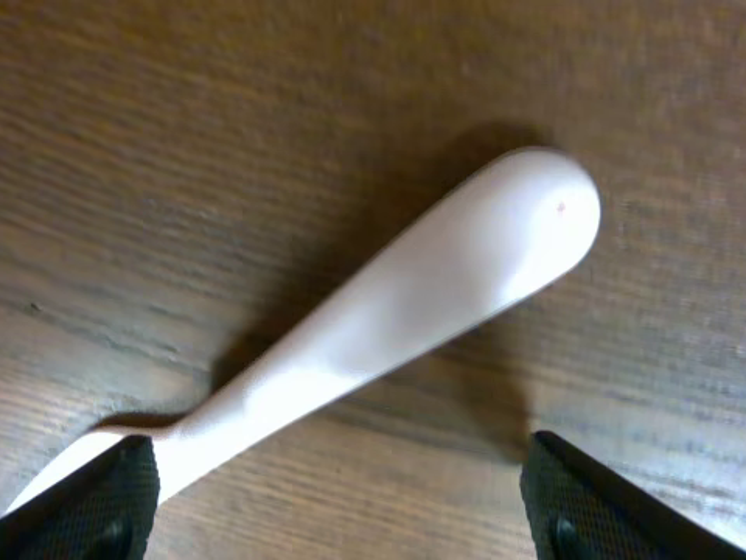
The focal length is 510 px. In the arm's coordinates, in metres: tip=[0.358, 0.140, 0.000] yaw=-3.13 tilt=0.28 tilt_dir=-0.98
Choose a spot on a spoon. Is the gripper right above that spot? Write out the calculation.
Spoon: at (499, 240)
Spot straight below the gripper: (346, 434)
Error right in the image ≈ 0.026 m
Error up in the image ≈ 0.043 m
Image right, in the arm's axes = (cos(yaw), sin(yaw)) = (cos(-3.13), sin(-3.13)) = (-1.000, -0.012)
Image up, in the arm's axes = (-sin(yaw), cos(yaw)) = (0.012, -1.000)
Move = error right * image right + error up * image up = 0.026 * (-1.000, -0.012) + 0.043 * (0.012, -1.000) = (-0.025, -0.043) m
Target = tip + move = (0.358, 0.140) + (-0.025, -0.043) = (0.333, 0.097) m
Length of the move = sqrt((-0.025)^2 + (-0.043)^2) = 0.050 m
Lined up (within 0.02 m)? 0.050 >= 0.02, so no
